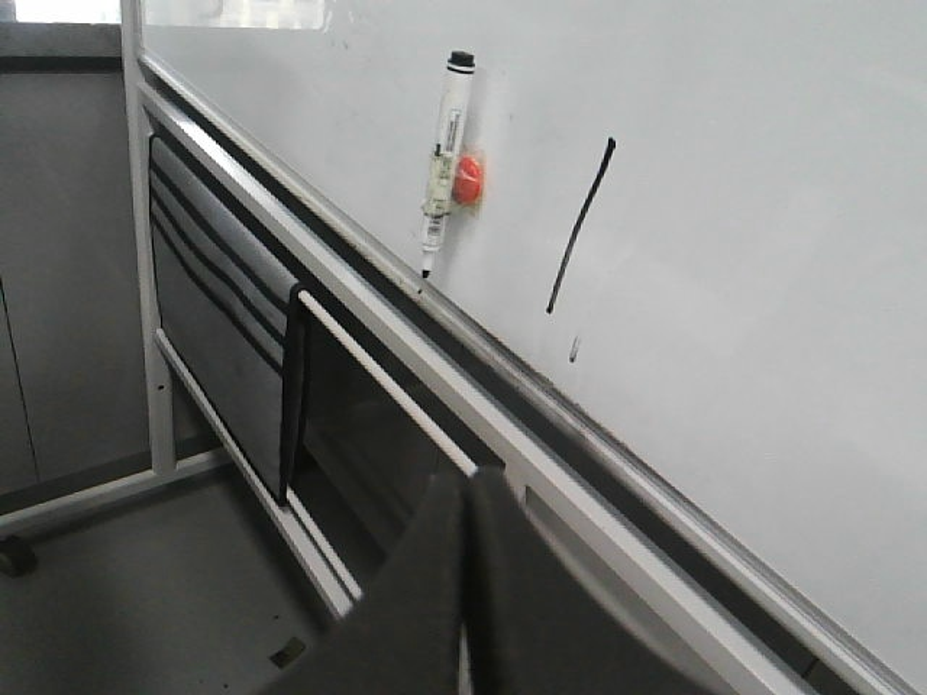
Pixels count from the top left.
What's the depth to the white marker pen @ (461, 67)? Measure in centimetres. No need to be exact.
~38 centimetres

